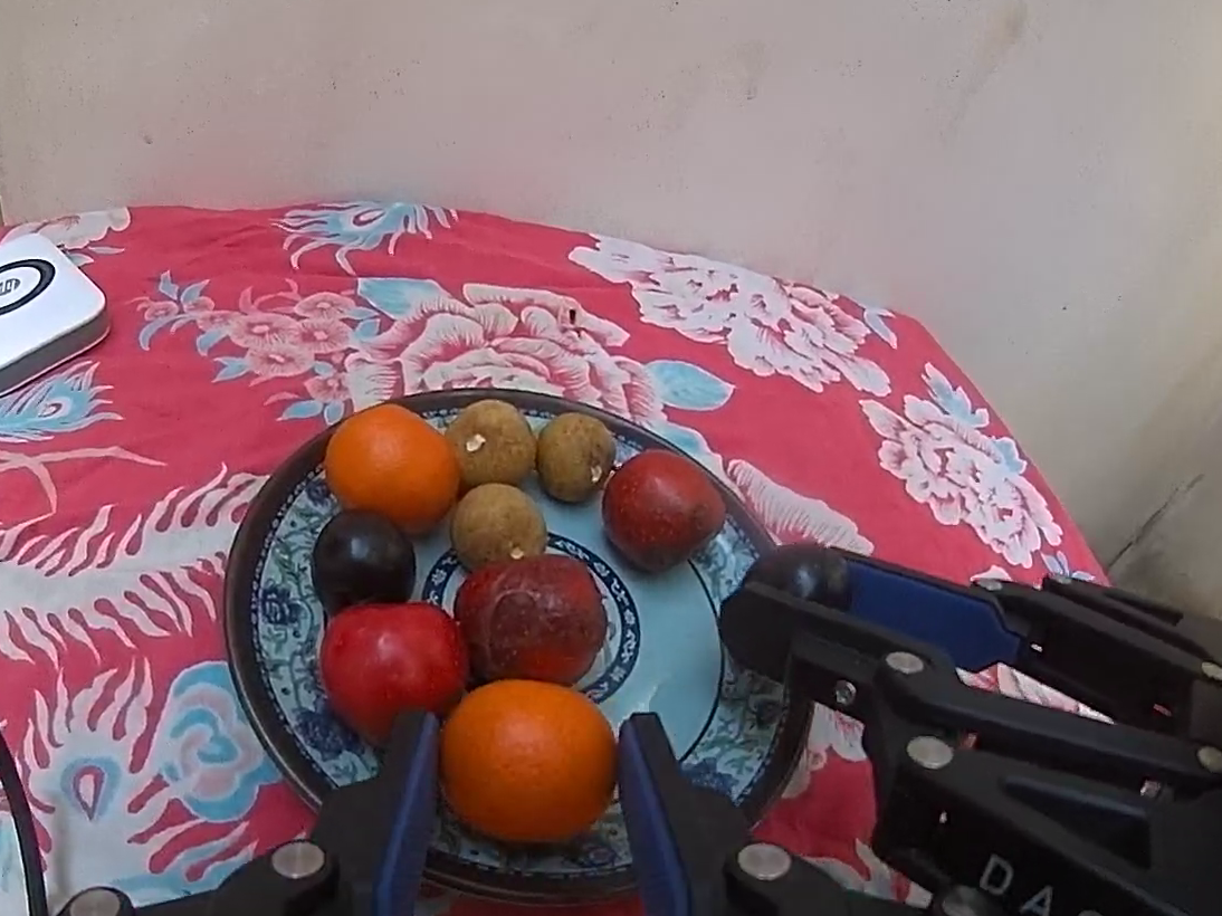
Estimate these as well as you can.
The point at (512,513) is 0.023 metres above the table.
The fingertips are 0.023 metres off the table.
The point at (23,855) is 0.000 metres above the table.
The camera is 0.144 metres above the table.
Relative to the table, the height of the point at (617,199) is 0.025 metres.
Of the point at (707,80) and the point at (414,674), the point at (414,674) is lower.
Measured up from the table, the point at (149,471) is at 0.000 metres.
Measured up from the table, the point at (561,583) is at 0.031 metres.
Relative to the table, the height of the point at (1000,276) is 0.056 metres.
